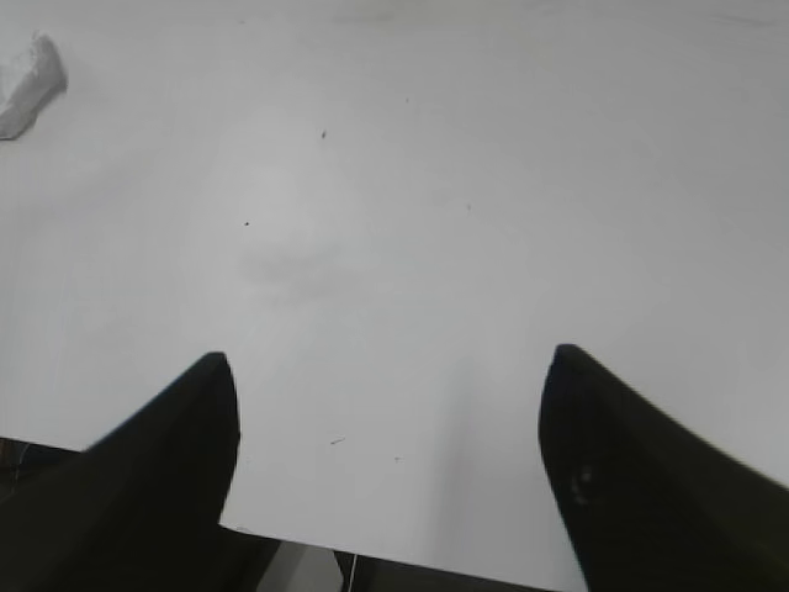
What lateral offset do the fingertips have to make up to be aligned with the wad?
[a] right 189 millimetres [b] left 189 millimetres
=> [b] left 189 millimetres
Please estimate how far the wad lies ahead of the gripper tips along its pointing axis.
[a] 396 millimetres [b] 150 millimetres [c] 243 millimetres [d] 643 millimetres
=> [c] 243 millimetres
To get the wad straight ahead of the gripper, up or down in its camera view?
[a] up [b] down
=> [a] up
